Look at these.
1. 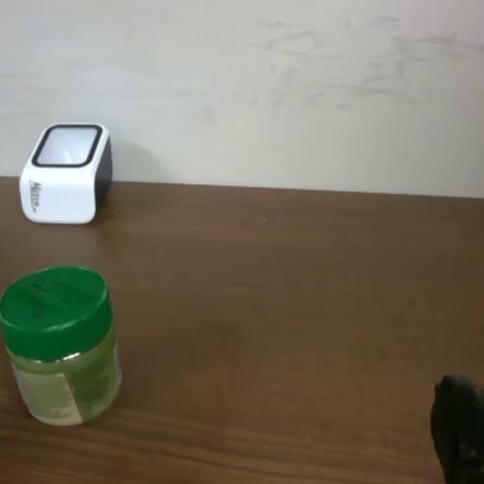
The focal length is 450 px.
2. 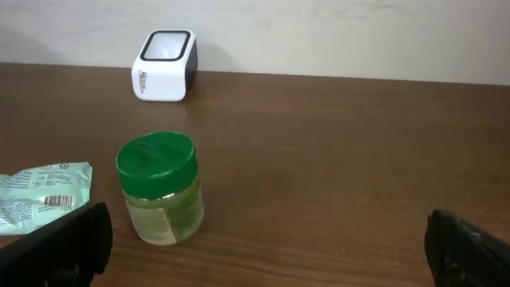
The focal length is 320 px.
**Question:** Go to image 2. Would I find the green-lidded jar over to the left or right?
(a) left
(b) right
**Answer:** a

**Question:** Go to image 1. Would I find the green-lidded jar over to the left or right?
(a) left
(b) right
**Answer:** a

